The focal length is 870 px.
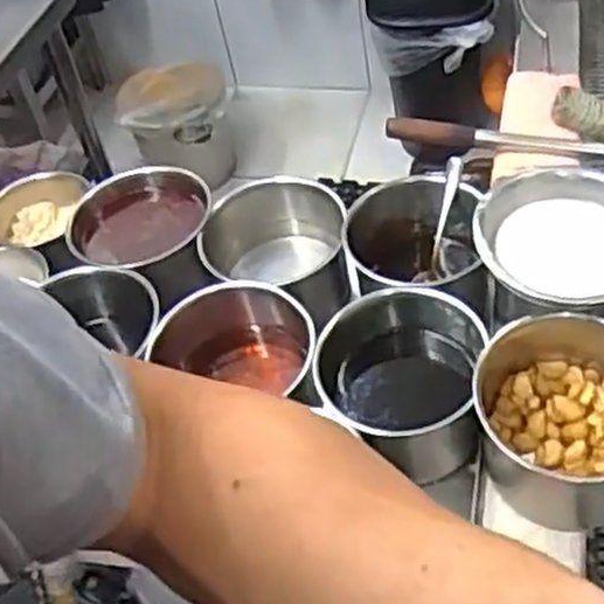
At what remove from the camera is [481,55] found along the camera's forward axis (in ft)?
6.13

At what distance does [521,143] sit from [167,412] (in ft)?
2.35

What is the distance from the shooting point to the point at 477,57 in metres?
1.88

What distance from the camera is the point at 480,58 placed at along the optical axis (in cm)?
187.6

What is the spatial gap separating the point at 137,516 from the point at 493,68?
5.507ft

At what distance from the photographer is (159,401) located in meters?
0.41

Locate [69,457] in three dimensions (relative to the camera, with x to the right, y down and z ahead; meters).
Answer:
(-0.080, 0.052, 0.322)

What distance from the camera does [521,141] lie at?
998mm

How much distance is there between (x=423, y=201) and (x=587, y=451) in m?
0.31

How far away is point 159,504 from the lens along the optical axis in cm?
39.4

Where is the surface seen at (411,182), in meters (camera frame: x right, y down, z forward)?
(0.119, -0.130, 0.922)

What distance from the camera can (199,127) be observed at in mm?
2010

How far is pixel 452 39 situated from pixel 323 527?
163.9cm

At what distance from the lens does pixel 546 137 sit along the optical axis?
994 millimetres

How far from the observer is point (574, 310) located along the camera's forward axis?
0.74 metres

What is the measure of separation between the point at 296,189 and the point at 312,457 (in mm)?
614

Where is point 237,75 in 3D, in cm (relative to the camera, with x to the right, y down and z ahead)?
(-17.9, -64.1, 240.7)

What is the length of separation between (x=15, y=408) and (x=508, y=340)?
553 millimetres
